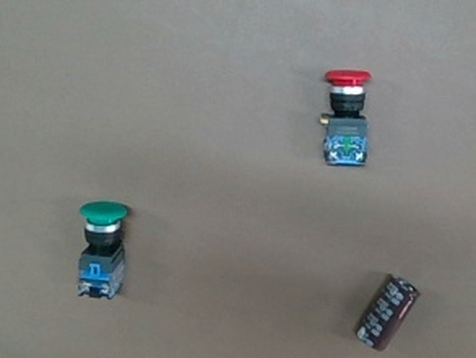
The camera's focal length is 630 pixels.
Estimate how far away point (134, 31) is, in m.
0.539
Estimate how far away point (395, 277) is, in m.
0.568
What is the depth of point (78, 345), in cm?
58.2
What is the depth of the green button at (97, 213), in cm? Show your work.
Physical span ~ 3.8 cm
Opposite edges: (80, 213), (127, 213)
Span in the image = 127 - 80 = 47 px
Depth = focal length * physical span / span in the image = 630 * 3.8 / 47 = 50.9 cm
